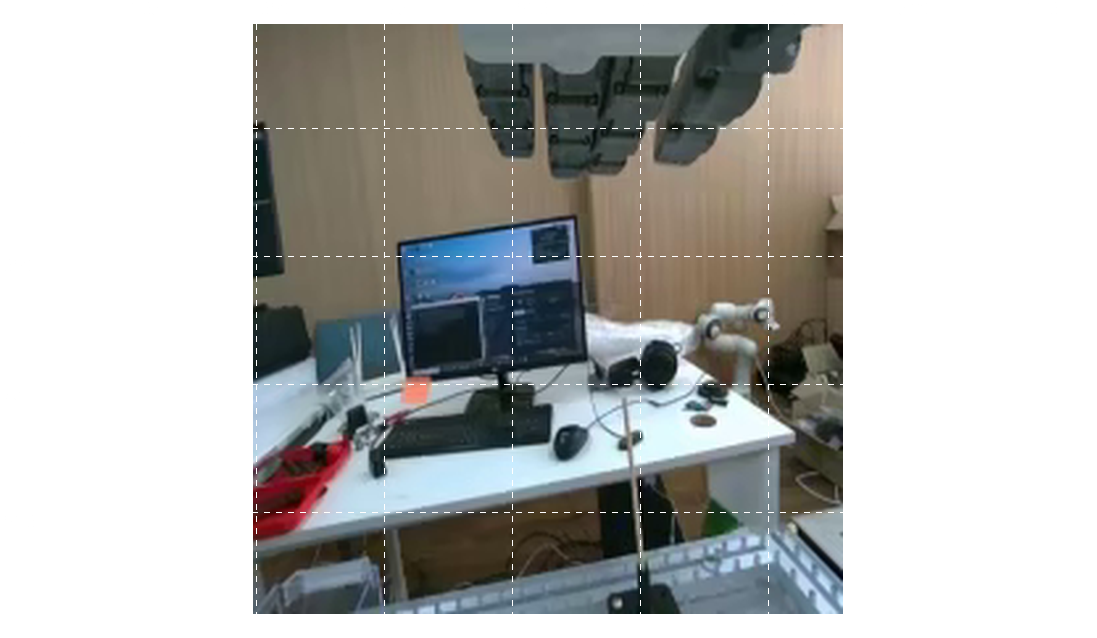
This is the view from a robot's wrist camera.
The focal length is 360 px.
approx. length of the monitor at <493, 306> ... 52.6 cm
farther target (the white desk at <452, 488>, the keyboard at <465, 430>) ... the keyboard
